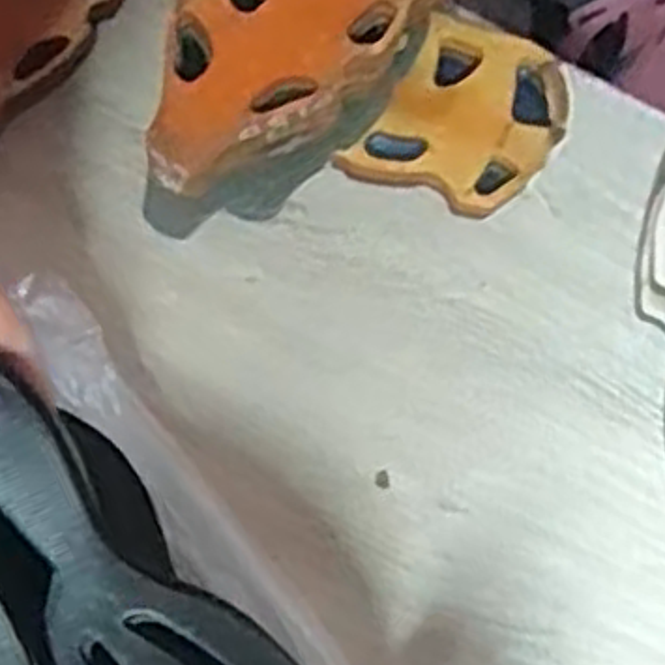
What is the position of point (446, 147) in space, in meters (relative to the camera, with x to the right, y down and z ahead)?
(0.062, -0.102, 0.668)

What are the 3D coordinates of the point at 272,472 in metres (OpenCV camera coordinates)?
(-0.033, 0.078, 0.641)

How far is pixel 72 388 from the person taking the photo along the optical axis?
0.530 metres

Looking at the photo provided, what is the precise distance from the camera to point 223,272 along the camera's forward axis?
0.660m

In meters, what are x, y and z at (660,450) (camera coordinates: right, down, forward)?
(0.178, 0.065, 0.655)

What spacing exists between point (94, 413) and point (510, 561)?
24.1cm

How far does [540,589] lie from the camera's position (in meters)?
0.628

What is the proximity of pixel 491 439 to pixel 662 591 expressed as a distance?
0.119 m

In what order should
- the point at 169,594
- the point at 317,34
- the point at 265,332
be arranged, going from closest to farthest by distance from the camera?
the point at 169,594 < the point at 317,34 < the point at 265,332

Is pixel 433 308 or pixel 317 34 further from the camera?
pixel 433 308

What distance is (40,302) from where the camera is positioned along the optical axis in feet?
1.882

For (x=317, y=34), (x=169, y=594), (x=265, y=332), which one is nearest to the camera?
(x=169, y=594)

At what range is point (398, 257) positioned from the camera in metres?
0.677

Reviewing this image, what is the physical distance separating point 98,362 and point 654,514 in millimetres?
311

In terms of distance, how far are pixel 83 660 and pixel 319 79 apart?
308mm

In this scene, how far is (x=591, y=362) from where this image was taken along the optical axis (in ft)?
2.190

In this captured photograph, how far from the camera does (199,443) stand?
0.645m

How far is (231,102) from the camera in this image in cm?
57.8

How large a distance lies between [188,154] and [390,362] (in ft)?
0.559

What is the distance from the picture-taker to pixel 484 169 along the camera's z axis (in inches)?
26.22

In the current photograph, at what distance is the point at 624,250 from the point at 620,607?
201 millimetres

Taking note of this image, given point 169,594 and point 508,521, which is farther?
point 508,521

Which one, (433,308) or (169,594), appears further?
(433,308)
